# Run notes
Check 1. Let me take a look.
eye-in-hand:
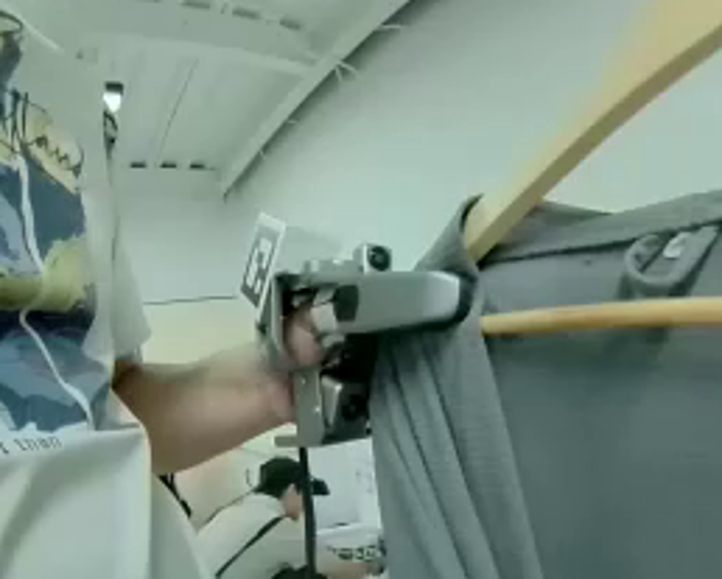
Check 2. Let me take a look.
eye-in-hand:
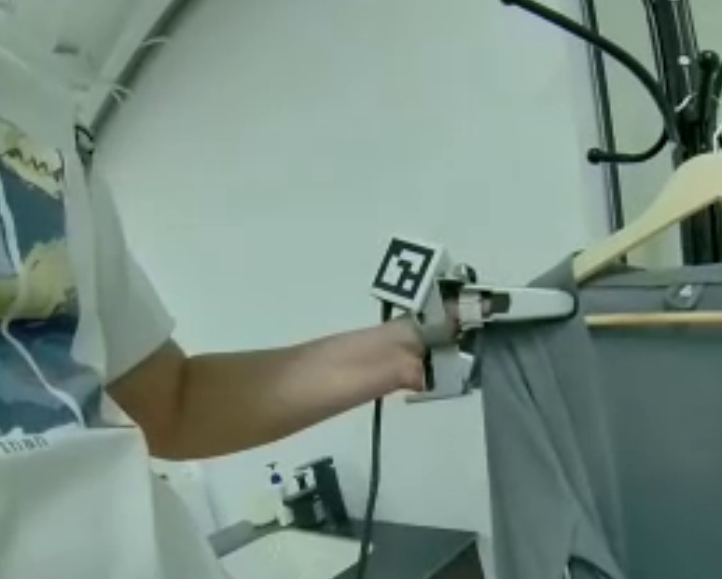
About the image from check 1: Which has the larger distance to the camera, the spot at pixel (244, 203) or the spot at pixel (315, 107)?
spot at pixel (244, 203)

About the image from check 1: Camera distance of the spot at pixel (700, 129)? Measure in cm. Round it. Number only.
90

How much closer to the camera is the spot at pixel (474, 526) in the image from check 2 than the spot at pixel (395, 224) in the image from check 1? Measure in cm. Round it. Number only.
113

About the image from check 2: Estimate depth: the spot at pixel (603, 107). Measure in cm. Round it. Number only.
79

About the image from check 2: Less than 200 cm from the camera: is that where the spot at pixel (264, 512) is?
Yes.

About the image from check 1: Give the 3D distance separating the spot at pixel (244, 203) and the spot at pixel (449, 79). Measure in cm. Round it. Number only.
203

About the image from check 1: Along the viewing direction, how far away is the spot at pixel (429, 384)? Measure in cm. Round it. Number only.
21

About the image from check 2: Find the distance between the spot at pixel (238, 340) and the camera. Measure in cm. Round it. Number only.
135

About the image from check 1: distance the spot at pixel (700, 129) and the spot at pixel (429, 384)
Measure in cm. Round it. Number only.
116

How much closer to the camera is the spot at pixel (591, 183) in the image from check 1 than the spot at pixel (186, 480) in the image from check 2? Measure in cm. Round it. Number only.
41

